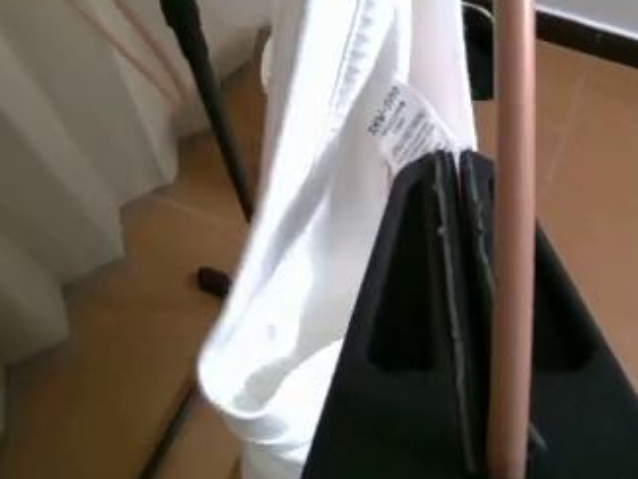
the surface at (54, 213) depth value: 1.198m.
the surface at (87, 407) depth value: 1.298m.
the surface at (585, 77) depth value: 1.580m.
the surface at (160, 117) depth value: 1.374m.
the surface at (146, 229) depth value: 1.484m.
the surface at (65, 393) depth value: 1.319m.
